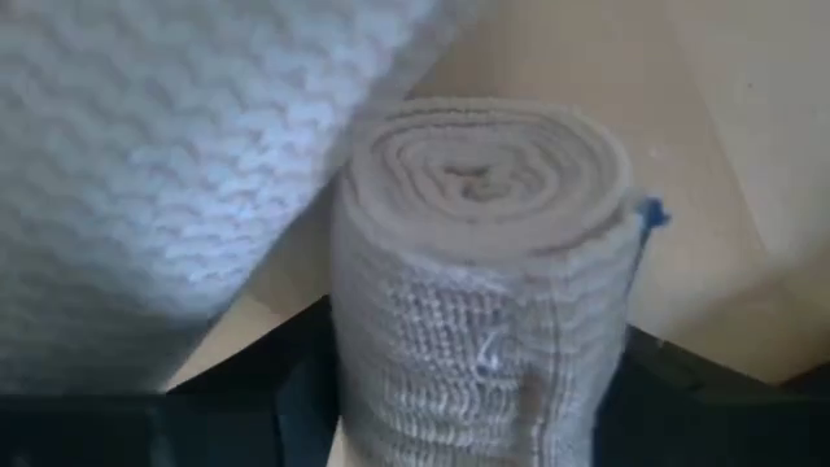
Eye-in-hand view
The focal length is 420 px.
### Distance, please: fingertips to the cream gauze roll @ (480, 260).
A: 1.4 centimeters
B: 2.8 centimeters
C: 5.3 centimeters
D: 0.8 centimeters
C

